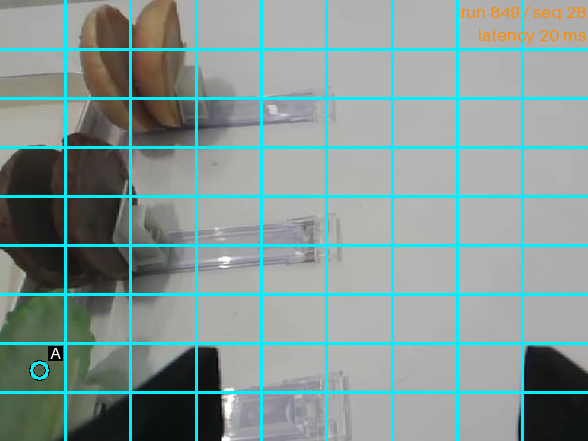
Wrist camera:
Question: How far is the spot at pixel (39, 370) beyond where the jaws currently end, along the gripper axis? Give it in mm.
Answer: The forward offset of the spot at pixel (39, 370) from the gripper's fingertips along the gripper's pointing direction is 139 millimetres.

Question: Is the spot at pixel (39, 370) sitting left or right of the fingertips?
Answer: To reach the spot at pixel (39, 370), the hand has to go left.

